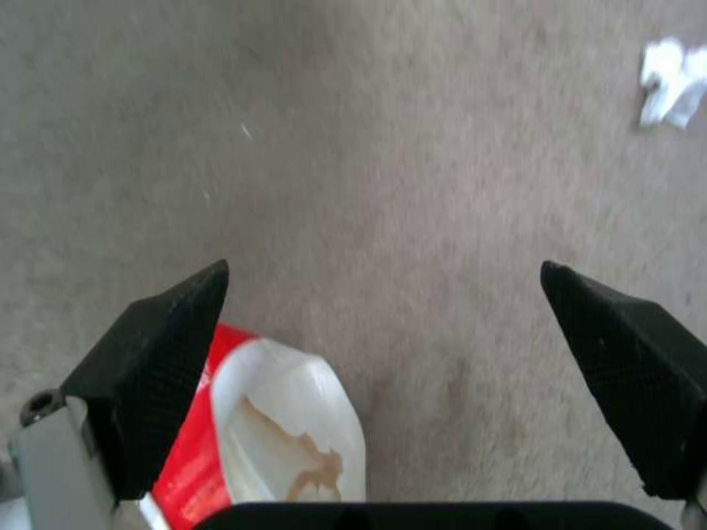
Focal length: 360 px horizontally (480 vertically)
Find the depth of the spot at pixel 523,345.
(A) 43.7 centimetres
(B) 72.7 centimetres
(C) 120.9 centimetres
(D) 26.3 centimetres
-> (D) 26.3 centimetres
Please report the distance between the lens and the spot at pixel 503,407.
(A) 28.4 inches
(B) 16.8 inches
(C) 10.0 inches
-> (C) 10.0 inches
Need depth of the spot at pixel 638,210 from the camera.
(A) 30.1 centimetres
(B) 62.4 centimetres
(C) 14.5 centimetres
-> (A) 30.1 centimetres
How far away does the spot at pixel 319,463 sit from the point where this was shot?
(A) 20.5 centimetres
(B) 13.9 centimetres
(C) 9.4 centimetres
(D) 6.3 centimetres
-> (A) 20.5 centimetres
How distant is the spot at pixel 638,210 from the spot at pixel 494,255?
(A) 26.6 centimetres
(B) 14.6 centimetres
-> (B) 14.6 centimetres
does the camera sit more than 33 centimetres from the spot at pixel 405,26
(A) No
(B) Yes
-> (A) No
